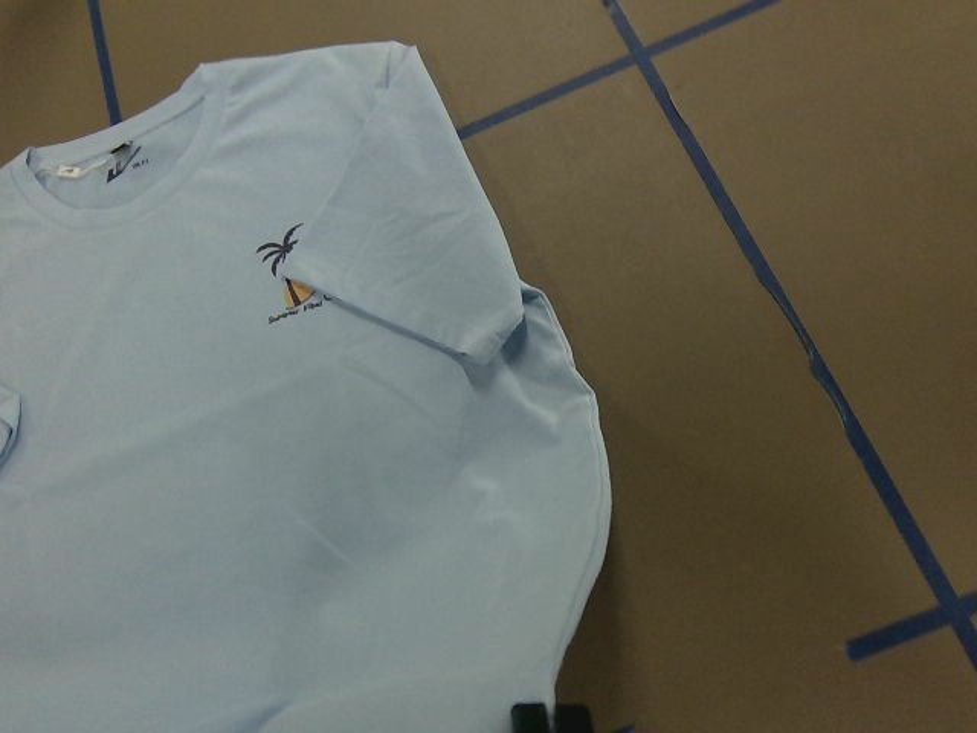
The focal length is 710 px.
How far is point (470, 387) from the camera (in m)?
0.447
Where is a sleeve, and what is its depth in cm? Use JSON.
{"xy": [405, 245], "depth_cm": 48.8}
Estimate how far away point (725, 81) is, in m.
0.491
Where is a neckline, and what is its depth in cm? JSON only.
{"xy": [202, 87], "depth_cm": 57.6}
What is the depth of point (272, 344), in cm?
48.7
